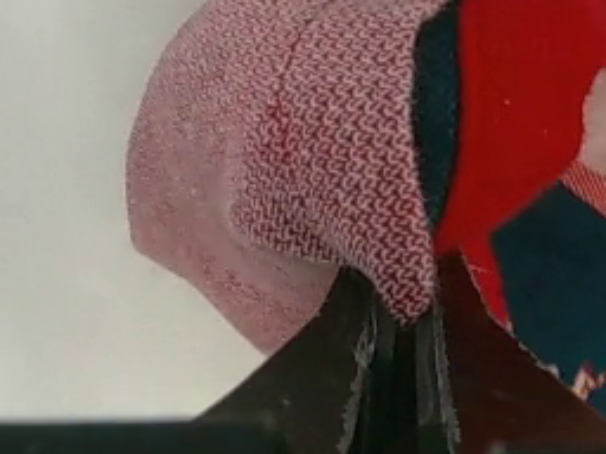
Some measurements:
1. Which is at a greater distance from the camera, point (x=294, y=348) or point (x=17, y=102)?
point (x=17, y=102)
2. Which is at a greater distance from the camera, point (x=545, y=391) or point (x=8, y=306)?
point (x=8, y=306)
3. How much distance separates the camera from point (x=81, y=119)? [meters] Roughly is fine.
0.46
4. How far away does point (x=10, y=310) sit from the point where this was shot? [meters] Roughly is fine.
0.46
